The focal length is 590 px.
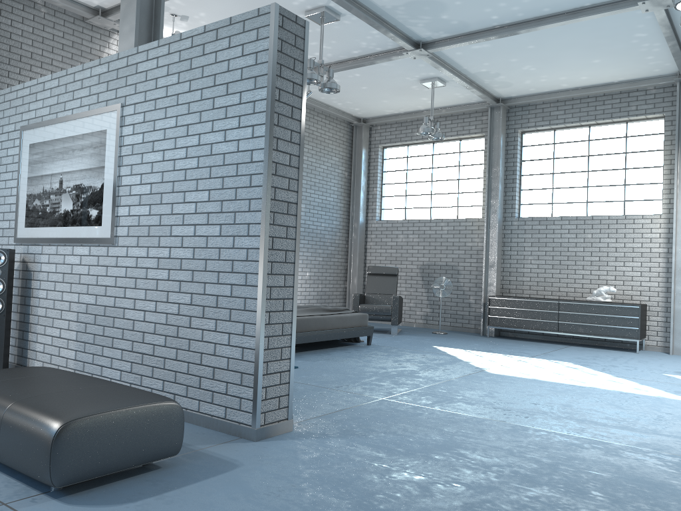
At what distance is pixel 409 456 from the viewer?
3168mm

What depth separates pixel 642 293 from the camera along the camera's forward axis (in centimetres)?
877

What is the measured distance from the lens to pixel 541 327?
9.11 metres

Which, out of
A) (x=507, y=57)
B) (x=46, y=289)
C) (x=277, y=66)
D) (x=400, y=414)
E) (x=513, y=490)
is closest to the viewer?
(x=513, y=490)

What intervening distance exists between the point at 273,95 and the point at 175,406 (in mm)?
1781

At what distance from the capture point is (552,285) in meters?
9.55

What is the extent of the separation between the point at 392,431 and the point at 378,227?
8111 mm

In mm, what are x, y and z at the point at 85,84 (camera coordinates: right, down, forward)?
(-1968, -1316, 4550)

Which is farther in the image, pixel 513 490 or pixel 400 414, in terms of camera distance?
pixel 400 414

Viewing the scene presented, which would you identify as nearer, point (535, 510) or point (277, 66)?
point (535, 510)

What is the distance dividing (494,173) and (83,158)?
718cm

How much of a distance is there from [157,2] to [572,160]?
7340 millimetres

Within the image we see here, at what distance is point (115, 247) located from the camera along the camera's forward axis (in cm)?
421

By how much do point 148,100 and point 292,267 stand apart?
1.62m

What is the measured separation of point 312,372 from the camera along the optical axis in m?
5.65

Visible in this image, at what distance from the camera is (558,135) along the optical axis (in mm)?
9798

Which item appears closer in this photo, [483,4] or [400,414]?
[400,414]

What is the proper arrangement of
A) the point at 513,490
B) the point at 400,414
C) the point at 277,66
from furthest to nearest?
the point at 400,414, the point at 277,66, the point at 513,490

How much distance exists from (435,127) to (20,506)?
8.09m

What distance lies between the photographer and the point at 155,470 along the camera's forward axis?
2781mm

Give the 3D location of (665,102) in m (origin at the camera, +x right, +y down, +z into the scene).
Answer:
(4.79, -2.25, 8.70)

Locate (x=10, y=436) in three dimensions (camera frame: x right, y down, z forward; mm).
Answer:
(-1411, 776, 2526)

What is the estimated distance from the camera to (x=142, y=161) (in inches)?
160
